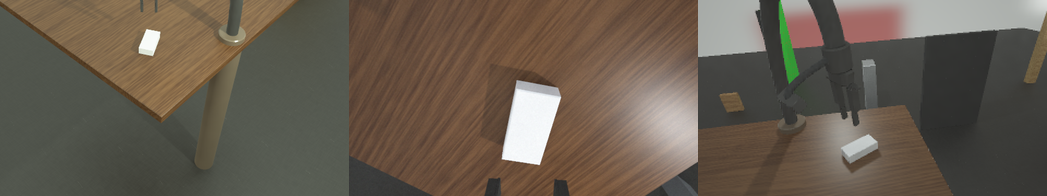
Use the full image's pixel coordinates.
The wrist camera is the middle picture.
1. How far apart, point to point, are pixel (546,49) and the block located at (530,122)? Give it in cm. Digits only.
7.6
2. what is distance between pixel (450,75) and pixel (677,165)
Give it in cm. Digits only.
30.7
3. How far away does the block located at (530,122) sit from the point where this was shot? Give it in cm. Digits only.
23.1
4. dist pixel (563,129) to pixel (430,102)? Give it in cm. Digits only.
15.6
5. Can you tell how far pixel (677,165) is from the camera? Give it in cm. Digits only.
29.2
